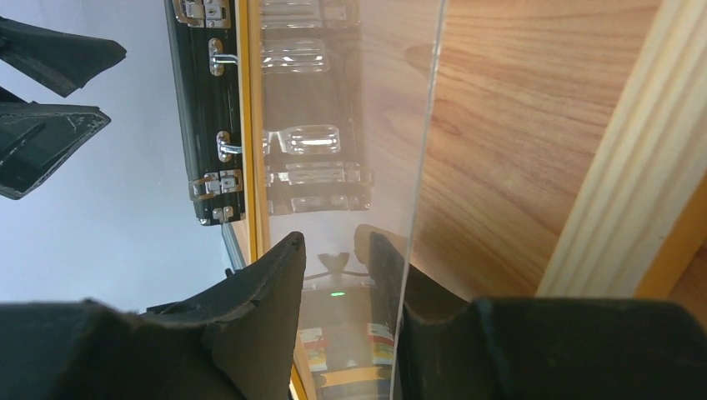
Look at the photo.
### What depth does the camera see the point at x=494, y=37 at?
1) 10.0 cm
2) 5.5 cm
1

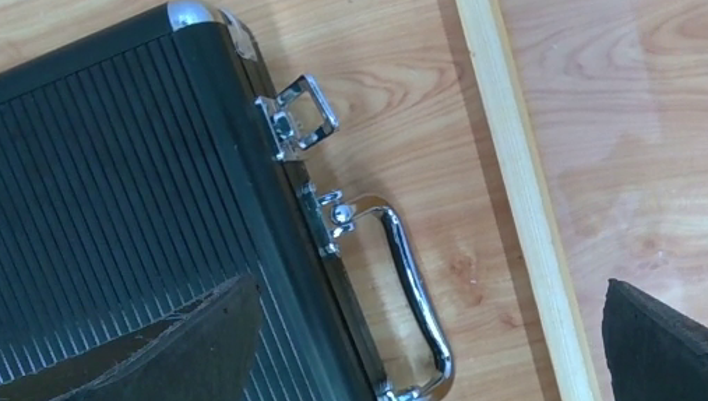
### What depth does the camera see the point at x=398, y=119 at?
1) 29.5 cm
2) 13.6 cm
1

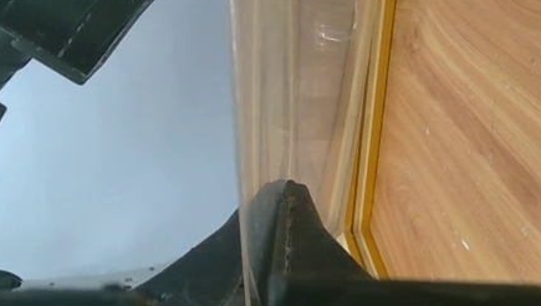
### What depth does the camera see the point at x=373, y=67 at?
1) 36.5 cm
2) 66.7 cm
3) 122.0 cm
1

